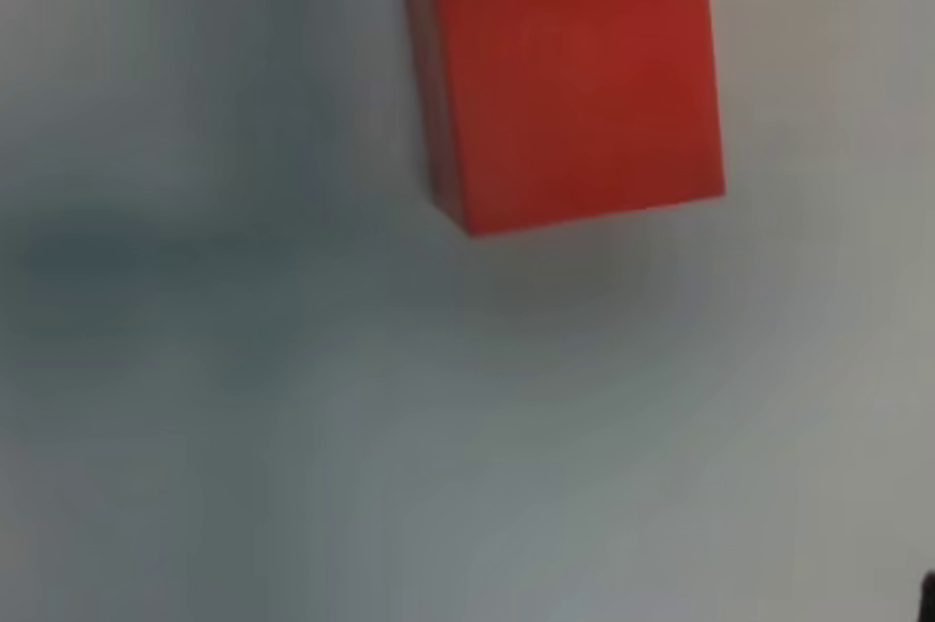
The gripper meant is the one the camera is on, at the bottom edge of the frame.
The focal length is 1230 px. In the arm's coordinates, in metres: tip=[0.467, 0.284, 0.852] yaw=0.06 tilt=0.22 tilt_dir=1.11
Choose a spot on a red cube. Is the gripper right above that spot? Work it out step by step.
Red cube: pixel (580, 72)
Spot straight below the gripper: (383, 365)
Offset right in the image ≈ 0.026 m
Offset up in the image ≈ 0.053 m
Image right, in the arm's axes = (cos(yaw), sin(yaw)) = (cos(0.06), sin(0.06)) = (0.998, 0.060)
Image up, in the arm's axes = (-sin(yaw), cos(yaw)) = (-0.060, 0.998)
Move = offset right * image right + offset up * image up = 0.026 * (0.998, 0.060) + 0.053 * (-0.060, 0.998) = (0.023, 0.054) m
New position = tip + move = (0.467, 0.284) + (0.023, 0.054) = (0.490, 0.338) m
Length of the move = sqrt(0.023^2 + 0.054^2) = 0.059 m
Lined up (within 0.02 m)? 0.059 >= 0.02, so no
